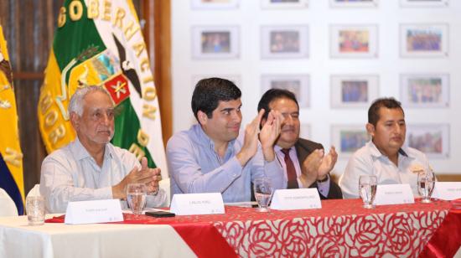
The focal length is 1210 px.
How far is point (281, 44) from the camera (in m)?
8.340
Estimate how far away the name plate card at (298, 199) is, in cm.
445.8
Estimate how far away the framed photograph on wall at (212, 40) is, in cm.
829.4
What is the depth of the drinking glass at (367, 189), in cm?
455.7
